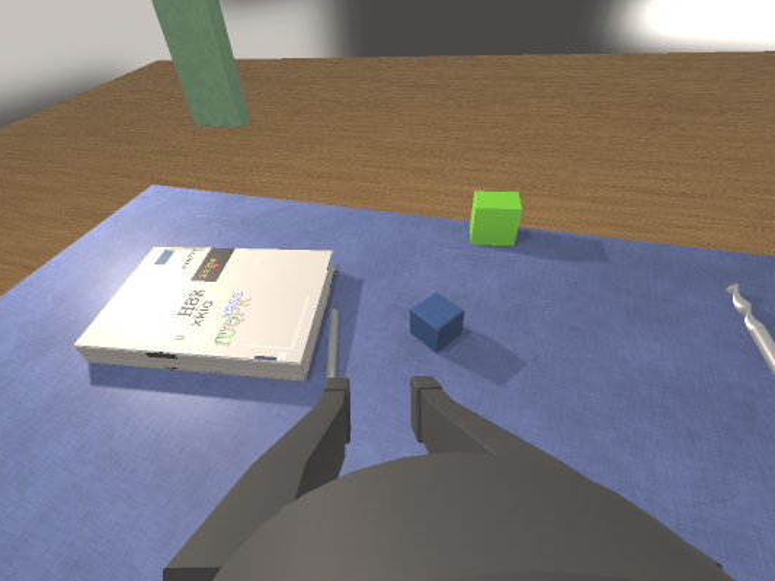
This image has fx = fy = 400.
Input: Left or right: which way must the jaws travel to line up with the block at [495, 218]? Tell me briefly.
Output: Right, I think.
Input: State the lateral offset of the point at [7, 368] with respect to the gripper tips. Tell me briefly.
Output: Roughly 32.9 cm left for the point at [7, 368].
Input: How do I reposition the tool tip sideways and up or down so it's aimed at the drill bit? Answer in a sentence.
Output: You'd go 29.9 cm right and 0.7 cm up.
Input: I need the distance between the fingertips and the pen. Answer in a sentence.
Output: It's 18.5 cm.
